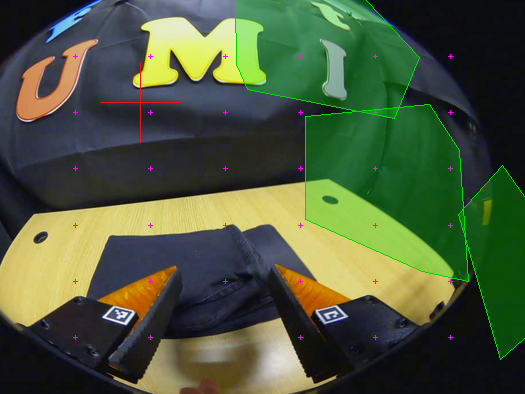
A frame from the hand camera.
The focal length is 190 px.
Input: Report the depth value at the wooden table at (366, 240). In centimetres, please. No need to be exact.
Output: 44 cm.
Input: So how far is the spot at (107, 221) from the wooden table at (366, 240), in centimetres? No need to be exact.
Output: About 66 cm apart.
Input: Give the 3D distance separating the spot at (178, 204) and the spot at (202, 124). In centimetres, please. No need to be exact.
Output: Just about 24 cm.
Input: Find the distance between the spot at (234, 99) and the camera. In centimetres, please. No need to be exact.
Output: Around 41 cm.
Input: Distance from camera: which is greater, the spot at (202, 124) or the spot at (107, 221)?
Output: The spot at (202, 124) is farther.
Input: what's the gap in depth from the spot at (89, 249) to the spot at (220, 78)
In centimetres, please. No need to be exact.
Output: by 15 cm
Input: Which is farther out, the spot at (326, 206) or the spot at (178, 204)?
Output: My answer is the spot at (326, 206).
